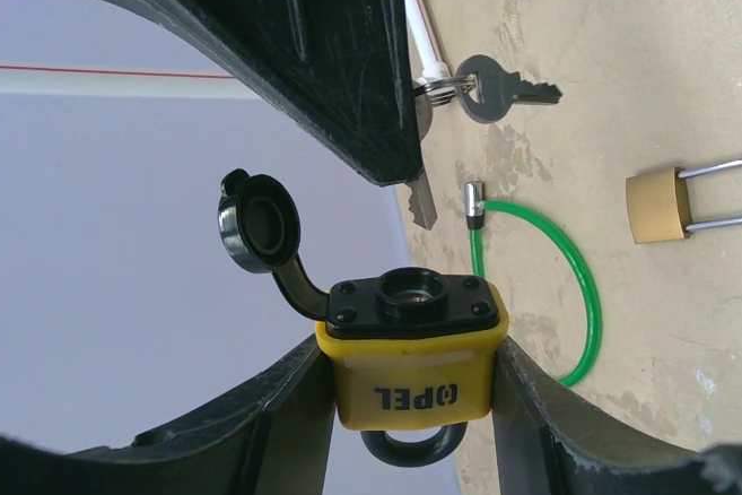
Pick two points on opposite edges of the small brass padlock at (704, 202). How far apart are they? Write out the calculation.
Actual size ~ 4.6 cm
Edge pixels: (699, 168), (709, 227)
Size in the image = sqrt((709 - 699)**2 + (227 - 168)**2) = 60 px
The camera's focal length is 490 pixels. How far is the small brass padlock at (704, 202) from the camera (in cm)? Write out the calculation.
Depth = focal length * actual size / size in the image = 490 * 4.6 / 60 = 37.6 cm
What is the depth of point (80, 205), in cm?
60.2
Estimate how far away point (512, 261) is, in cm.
57.1
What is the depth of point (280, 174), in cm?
73.5
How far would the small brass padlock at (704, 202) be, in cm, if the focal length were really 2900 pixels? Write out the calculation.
Depth = focal length * actual size / size in the image = 2900 * 4.6 / 60 = 222.3 cm
